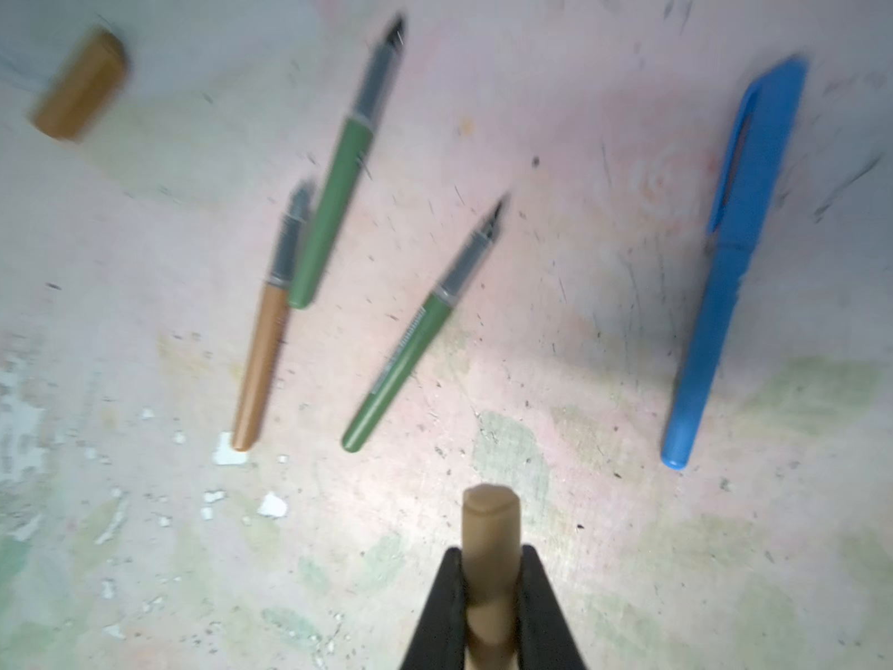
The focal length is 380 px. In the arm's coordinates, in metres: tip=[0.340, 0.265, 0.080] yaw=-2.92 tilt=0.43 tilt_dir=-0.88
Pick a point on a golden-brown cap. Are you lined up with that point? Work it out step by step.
Golden-brown cap: at (490, 521)
Going straight down, the gripper lands at: (484, 562)
Error right in the picture ≈ 0.004 m
Error up in the picture ≈ 0.016 m
Picture right, in the arm's axes = (cos(yaw), sin(yaw)) = (cos(-2.92), sin(-2.92)) = (-0.976, -0.220)
Picture up, in the arm's axes = (-sin(yaw), cos(yaw)) = (0.220, -0.976)
Move = error right × picture right + error up × picture up = 0.004 × (-0.976, -0.220) + 0.016 × (0.220, -0.976) = (0.000, -0.016) m
Target = tip + move = (0.340, 0.265) + (0.000, -0.016) = (0.340, 0.249) m
Distance to move = √(0.000² + (-0.016)²) = 0.016 m
Lined up (within 0.02 m)? 0.016 < 0.02, so yes
